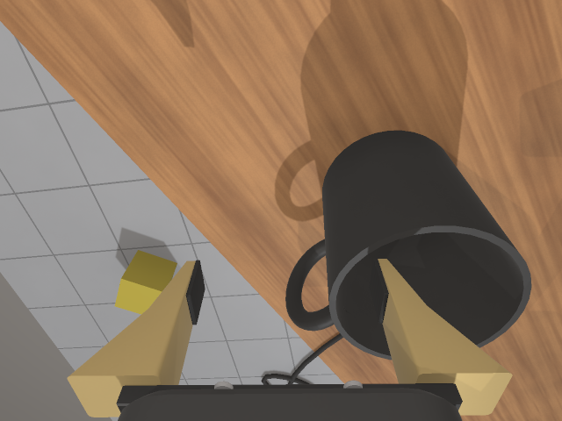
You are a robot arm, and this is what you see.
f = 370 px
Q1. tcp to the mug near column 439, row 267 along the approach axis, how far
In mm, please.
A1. Approx. 55 millimeters.

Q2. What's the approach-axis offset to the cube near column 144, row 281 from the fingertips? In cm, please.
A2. Approx. 8.0 centimeters.

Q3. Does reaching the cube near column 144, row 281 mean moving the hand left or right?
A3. Left.

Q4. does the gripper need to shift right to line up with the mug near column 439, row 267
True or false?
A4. True.

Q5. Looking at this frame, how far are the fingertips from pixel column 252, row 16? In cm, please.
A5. Approx. 13.3 centimeters.

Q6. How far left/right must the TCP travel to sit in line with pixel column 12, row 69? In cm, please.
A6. 15.8 centimeters left.

